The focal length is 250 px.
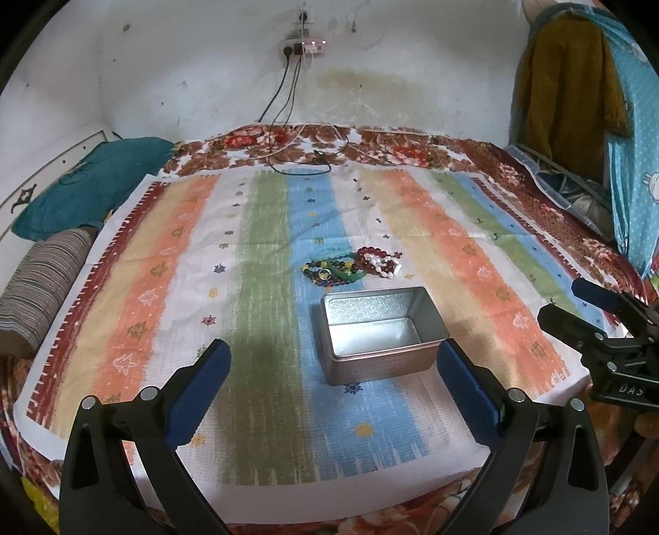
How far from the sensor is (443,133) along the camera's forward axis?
1038 mm

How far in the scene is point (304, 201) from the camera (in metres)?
0.608

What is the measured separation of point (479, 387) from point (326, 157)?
0.888 m

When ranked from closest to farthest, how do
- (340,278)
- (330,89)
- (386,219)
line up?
(340,278) → (386,219) → (330,89)

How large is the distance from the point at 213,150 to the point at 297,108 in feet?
1.273

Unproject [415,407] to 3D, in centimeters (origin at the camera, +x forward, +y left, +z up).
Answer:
(25.6, -9.6, -16.0)

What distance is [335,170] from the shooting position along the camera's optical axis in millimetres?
762

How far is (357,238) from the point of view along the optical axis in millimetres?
504

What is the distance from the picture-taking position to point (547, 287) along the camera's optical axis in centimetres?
43.1

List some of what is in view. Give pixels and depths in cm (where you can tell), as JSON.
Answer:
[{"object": "bed", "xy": [412, 144], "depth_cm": 95.2}, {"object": "bracelets", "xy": [352, 267]}, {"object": "striped cloth", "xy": [165, 267], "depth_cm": 40.3}]

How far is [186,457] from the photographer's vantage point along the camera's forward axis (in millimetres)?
183

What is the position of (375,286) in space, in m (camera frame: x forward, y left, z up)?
(0.413, -0.068, -0.025)

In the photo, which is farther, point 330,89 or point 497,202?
point 330,89

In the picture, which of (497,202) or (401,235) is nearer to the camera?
(401,235)

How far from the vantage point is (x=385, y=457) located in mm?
206

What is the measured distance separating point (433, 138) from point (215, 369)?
126.3 cm

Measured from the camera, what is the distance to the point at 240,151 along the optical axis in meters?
0.829

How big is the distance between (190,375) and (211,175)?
800mm
